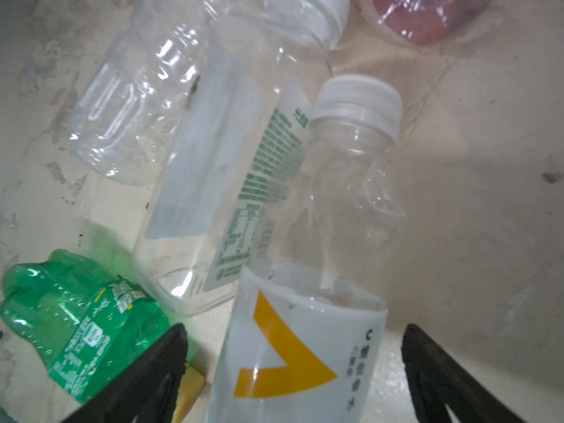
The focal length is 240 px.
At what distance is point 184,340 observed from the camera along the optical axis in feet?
0.319

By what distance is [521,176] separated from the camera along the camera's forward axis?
105 millimetres

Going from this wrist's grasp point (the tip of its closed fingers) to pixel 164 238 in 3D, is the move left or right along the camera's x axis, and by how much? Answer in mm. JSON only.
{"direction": "left", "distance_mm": 54}

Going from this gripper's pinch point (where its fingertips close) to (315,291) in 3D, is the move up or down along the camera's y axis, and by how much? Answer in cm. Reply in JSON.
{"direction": "up", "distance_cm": 2.3}

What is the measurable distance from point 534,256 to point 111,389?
16.8cm

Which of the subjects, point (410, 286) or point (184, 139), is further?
point (410, 286)

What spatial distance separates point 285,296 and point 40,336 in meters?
0.199

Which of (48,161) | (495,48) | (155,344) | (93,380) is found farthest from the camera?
(48,161)

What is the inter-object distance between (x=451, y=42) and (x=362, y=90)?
0.071 m

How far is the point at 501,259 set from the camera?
0.108 m

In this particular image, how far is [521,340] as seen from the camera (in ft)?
0.342

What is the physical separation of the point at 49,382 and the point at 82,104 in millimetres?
268

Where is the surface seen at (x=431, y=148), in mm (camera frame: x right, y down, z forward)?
(79, -31, 121)

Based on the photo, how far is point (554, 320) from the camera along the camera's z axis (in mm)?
100

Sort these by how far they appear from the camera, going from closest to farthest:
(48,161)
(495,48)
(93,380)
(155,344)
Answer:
(155,344), (495,48), (93,380), (48,161)

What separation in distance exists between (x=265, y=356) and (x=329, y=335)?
24 mm

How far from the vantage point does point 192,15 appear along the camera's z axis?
4.72 inches

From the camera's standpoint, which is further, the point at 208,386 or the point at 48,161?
the point at 48,161

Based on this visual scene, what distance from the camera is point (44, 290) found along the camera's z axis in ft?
0.602

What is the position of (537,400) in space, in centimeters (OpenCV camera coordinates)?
(11.6, 8.0, 10.2)

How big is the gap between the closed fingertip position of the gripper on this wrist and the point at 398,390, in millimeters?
77

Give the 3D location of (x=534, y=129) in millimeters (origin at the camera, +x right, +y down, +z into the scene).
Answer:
(118, -36, 104)

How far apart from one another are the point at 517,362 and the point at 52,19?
468 millimetres

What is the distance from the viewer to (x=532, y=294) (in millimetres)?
103

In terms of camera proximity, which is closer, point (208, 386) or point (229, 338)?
point (229, 338)

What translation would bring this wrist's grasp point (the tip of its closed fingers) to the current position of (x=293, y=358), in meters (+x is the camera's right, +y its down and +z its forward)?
(0.000, -0.003, -0.014)

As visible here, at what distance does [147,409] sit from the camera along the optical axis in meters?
0.083
